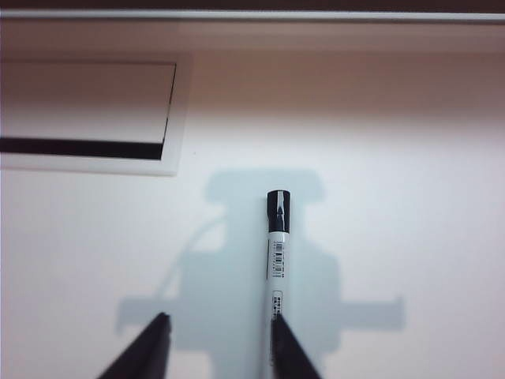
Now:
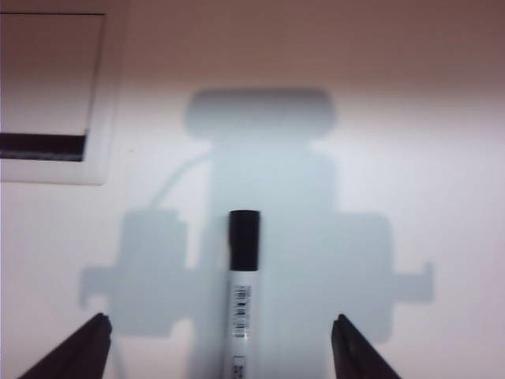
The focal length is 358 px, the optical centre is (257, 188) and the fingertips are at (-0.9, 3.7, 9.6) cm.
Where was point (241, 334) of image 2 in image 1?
[279, 275]
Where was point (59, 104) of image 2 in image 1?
[144, 122]
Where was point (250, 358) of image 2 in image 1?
[285, 296]
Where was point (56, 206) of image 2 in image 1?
[140, 190]
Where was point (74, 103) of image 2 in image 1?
[155, 121]
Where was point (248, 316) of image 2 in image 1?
[283, 262]
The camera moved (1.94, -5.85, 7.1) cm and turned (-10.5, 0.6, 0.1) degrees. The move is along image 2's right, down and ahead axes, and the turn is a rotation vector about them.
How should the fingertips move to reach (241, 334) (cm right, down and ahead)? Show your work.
Same point in image 1: (279, 275)
Lens distortion: small
Without the rotation = (279, 275) rotated by (10.5, -0.6, -0.1) degrees = (275, 208)
Disparity in y = 208 − 334 = -126 px
Pixels from centre = 208 − 188 = 20 px
Depth = (focal length × move down − pixels from centre × move ahead) / disparity = (358 × (-5.85) − 20 × 7.1) / (-126) = (-2094.3 − 142) / (-126) = -2236.3 / (-126) = 17.7 cm
Right of the camera = (x − centre x) × depth / focal length = (241 − 257) × 17.7 / 358 = -0.8 cm
Down from the camera = (y − centre y) × depth / focal length = (334 − 188) × 17.7 / 358 = 7.2 cm
Offset = (right, down, depth) − fingertips = (-0.8, 7.2, 17.7) − (-0.9, 3.7, 9.6) = (0.1, 3.5, 8.1) cm
Between the fingers? no
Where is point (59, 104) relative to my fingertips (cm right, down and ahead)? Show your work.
Same point in image 1: (144, 122)
Lens distortion: small
Without the rotation = (144, 122) rotated by (10.5, -0.6, -0.1) degrees = (134, 51)
Disparity in x = 134 − 59 = 75 px
Pixels from centre = 134 − 257 = -123 px
Depth = (focal length × move right − pixels from centre × move ahead) / disparity = (358 × 1.94 − (-123) × 7.1) / 75 = (694.52 − (-873.3)) / 75 = 1567.82 / 75 = 20.9 cm
Right of the camera ≈ -11.4 cm
Down from the camera ≈ -4.8 cm
Offset = (right, down, depth) − fingertips = (-11.4, -4.8, 20.9) − (-0.9, 3.7, 9.6) = (-10.5, -8.5, 11.3) cm
Between the fingers? no
